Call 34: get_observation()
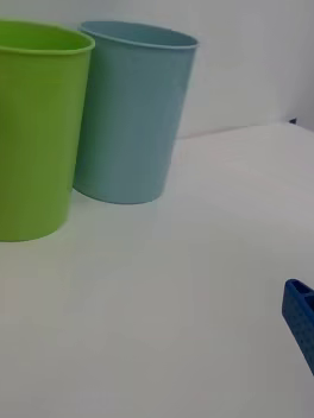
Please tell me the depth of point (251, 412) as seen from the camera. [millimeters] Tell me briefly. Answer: 387 millimeters or so.
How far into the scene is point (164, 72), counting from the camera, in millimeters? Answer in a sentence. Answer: The depth is 560 millimeters.
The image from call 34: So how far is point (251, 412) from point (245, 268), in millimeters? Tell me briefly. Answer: 203 millimeters or so.
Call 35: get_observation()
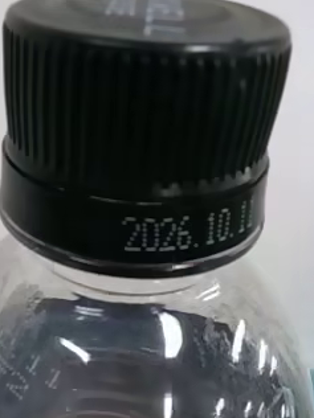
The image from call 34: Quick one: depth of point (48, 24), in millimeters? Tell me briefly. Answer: Roughly 596 millimeters from the viewpoint.
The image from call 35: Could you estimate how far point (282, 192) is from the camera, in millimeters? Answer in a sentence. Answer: The camera is 473 millimeters from point (282, 192).
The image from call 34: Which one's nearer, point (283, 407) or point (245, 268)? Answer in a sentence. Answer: That's point (283, 407).
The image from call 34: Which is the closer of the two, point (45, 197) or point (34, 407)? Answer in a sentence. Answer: The closer one is point (34, 407).
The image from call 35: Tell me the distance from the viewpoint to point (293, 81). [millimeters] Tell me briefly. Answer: 449 millimeters.
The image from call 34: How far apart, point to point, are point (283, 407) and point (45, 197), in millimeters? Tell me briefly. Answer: approx 307 millimeters
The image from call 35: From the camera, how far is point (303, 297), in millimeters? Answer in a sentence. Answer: It's about 524 millimeters away.
